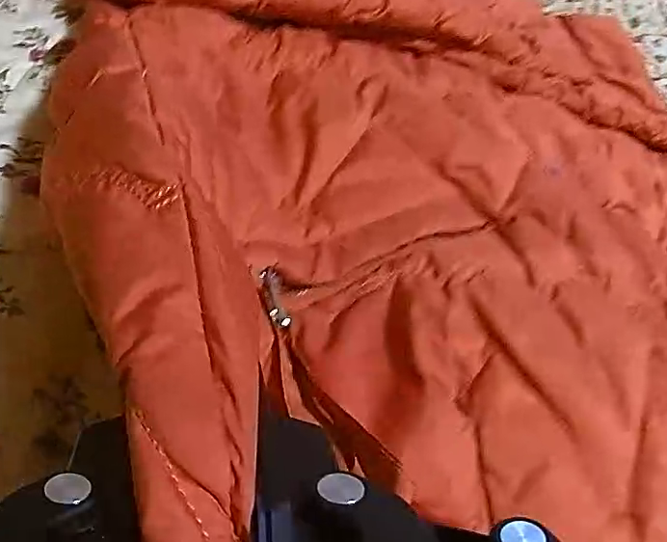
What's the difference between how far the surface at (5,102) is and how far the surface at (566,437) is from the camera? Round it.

about 6 centimeters

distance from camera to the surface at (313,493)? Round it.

about 8 centimeters

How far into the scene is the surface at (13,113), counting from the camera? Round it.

about 24 centimeters

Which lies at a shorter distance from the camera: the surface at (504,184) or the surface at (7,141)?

the surface at (7,141)

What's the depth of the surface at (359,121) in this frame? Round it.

about 26 centimeters

